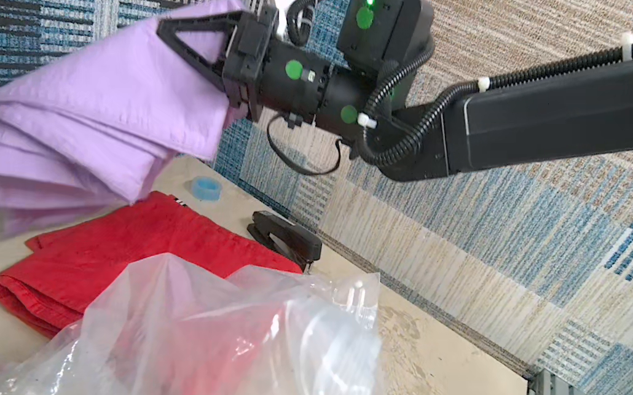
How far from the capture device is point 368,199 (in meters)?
0.74

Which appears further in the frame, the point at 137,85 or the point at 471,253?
the point at 471,253

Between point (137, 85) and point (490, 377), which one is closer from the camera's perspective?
point (137, 85)

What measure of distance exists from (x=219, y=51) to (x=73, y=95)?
129 mm

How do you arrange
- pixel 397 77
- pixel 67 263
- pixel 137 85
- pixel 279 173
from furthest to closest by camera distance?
pixel 279 173 > pixel 67 263 > pixel 137 85 > pixel 397 77

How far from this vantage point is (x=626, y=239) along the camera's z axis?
0.55 metres

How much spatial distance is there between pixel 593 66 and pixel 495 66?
341mm

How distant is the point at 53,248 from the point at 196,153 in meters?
0.21

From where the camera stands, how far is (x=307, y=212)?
2.709ft

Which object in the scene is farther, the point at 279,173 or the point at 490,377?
the point at 279,173

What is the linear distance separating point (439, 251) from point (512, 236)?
11.8 centimetres

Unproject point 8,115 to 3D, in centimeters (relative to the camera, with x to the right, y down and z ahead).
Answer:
(-25.6, -6.2, 36.1)

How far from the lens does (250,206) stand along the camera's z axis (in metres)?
0.77

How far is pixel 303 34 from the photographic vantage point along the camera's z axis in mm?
405

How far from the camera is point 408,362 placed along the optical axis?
0.54 metres

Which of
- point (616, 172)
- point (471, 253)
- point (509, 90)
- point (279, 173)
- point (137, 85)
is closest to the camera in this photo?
point (509, 90)

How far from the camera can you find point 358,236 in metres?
0.77

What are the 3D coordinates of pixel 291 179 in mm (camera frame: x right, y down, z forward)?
(-50, -30, 831)

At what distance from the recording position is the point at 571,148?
0.917 ft

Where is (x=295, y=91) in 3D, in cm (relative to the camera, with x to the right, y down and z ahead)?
(-1.9, -8.5, 37.7)

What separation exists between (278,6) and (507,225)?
444 millimetres

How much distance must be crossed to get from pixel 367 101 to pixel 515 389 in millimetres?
467

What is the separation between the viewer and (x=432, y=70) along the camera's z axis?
0.65 metres
